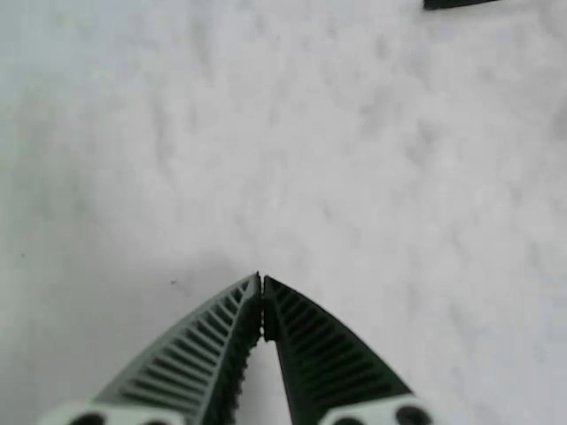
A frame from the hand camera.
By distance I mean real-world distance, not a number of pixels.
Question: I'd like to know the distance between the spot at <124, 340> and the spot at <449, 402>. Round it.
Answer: 10cm

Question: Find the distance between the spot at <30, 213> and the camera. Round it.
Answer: 13cm

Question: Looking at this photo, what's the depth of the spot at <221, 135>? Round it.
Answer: 13cm

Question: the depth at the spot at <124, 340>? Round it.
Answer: 13cm

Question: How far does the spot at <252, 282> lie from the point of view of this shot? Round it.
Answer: 12cm

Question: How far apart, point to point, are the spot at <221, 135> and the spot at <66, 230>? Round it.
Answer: 6cm

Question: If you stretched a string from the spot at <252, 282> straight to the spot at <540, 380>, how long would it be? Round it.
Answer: 9cm

